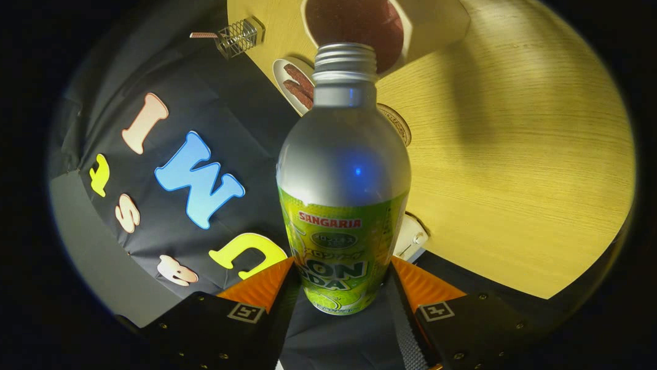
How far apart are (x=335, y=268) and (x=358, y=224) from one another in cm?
3.6

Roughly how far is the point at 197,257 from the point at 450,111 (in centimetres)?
100.1

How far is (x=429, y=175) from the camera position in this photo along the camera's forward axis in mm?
285

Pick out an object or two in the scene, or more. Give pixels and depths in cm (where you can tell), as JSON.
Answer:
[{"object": "round coaster", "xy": [397, 123]}, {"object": "aluminium soda bottle", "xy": [343, 196], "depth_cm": 7.1}, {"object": "small wire basket", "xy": [238, 36]}, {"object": "wooden bench", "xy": [527, 165]}, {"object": "cup", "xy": [383, 21]}]

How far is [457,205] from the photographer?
0.278 metres

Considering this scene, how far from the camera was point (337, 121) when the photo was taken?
2.86 inches

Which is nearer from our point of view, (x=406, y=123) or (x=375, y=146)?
(x=375, y=146)

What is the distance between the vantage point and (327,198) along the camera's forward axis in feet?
0.238

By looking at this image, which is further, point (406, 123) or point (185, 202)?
point (185, 202)

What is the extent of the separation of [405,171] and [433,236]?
45.5 centimetres

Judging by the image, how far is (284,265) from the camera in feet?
0.420

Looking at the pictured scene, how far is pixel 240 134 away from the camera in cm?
66.0

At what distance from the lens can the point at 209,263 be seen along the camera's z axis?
0.696 meters

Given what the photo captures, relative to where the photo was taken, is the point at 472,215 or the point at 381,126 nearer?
the point at 381,126

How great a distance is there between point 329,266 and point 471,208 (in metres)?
0.274

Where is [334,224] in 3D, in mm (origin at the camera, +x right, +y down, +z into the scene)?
(2, 18, 78)

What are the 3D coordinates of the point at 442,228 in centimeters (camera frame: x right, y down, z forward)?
(24.6, 11.4, 37.2)

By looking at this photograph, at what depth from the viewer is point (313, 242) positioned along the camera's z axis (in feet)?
0.289
